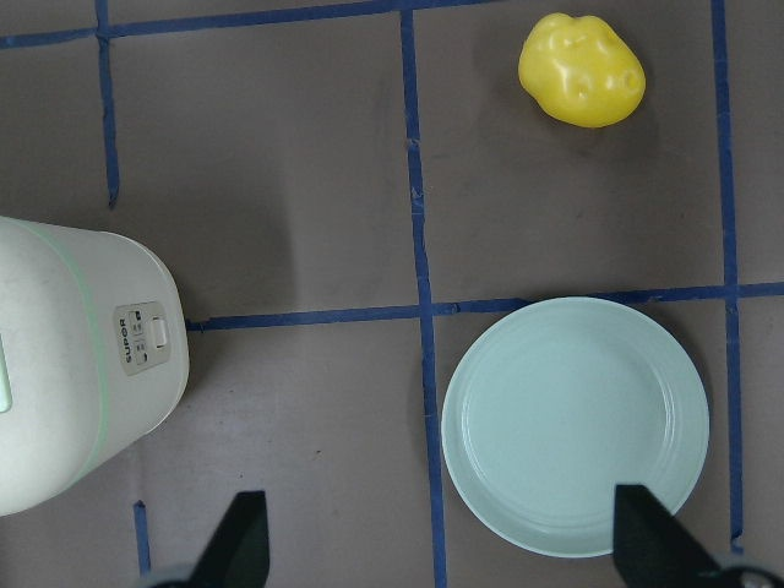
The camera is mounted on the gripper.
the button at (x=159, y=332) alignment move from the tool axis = left by 173 mm, up by 6 mm
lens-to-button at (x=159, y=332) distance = 390 mm
